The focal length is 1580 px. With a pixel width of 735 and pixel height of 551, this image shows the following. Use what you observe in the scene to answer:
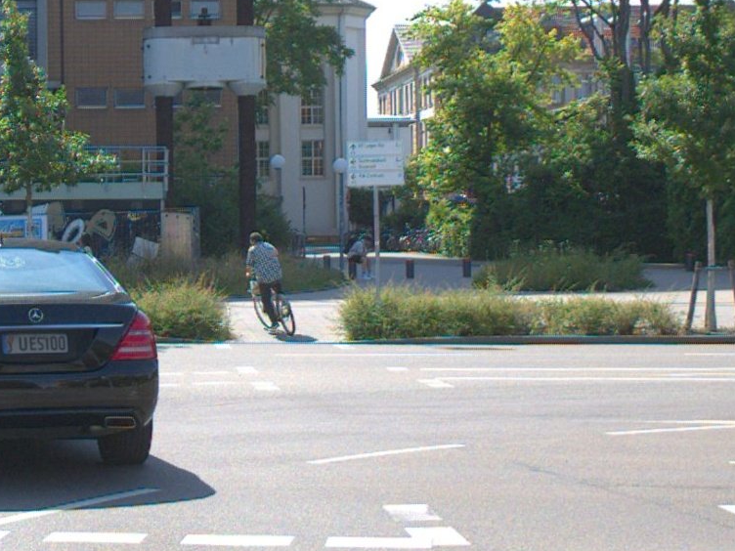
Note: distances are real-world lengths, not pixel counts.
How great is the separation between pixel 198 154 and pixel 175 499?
4612cm

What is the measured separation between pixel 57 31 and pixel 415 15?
15.1 m

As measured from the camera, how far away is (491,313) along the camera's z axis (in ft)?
91.3

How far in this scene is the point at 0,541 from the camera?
7.82m

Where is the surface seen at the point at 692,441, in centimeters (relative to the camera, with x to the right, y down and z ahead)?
(238, 116, 1209)

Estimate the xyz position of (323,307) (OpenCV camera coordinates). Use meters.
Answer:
(-0.96, 0.65, 33.61)

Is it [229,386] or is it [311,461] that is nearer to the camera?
[311,461]

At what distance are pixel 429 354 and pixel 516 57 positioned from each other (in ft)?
151

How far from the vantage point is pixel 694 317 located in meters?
30.7

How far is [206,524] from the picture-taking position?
822cm

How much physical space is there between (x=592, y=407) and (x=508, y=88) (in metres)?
50.5

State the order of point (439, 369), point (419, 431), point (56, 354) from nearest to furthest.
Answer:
point (56, 354), point (419, 431), point (439, 369)

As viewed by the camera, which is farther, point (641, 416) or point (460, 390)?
point (460, 390)

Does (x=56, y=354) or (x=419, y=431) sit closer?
(x=56, y=354)

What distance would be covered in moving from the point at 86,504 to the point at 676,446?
15.2 ft

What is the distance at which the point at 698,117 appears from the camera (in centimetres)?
2723

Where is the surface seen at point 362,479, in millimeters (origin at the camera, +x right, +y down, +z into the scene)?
(-41, 1205, 9904)

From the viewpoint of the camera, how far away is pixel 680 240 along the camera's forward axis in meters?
52.1

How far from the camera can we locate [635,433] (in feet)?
41.3

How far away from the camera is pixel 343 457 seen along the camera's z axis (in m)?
10.9

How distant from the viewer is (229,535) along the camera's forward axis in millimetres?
7941

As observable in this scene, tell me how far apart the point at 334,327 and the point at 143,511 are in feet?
66.7

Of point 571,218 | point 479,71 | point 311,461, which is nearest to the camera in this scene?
point 311,461
